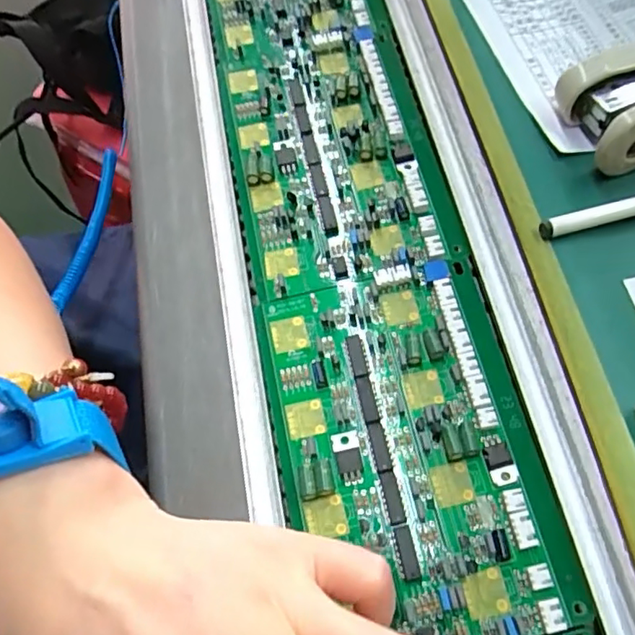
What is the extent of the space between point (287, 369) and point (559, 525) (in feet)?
0.407

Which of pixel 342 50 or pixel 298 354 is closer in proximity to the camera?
pixel 298 354

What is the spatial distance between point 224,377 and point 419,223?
0.113 m

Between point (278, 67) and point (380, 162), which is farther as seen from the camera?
point (278, 67)

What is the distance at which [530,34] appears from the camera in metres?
0.298

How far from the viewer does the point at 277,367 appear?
0.243 m

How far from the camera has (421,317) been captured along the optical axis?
0.243 metres

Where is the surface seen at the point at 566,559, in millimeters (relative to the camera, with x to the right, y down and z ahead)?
(91, 88, 191)

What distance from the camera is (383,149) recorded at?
0.942ft

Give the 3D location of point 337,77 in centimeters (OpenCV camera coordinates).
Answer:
(1.2, -12.7, 31.2)

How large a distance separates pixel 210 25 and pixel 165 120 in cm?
8.4

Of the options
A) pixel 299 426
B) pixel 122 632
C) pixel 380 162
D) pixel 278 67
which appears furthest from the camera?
pixel 278 67

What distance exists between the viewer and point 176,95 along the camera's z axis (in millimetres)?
313

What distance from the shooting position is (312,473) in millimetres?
215

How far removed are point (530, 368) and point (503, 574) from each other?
3.14 inches

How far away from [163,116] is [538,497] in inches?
10.05

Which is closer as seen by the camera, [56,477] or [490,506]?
[56,477]

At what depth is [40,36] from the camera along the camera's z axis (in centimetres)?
63.7

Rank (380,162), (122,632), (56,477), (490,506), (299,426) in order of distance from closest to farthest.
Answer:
1. (122,632)
2. (56,477)
3. (490,506)
4. (299,426)
5. (380,162)

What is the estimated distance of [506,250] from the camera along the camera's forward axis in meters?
0.244

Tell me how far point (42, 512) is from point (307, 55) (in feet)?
0.871

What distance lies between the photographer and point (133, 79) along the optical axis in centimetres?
32.8

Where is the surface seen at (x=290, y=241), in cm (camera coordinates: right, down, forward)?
(-1.2, -3.5, 27.3)
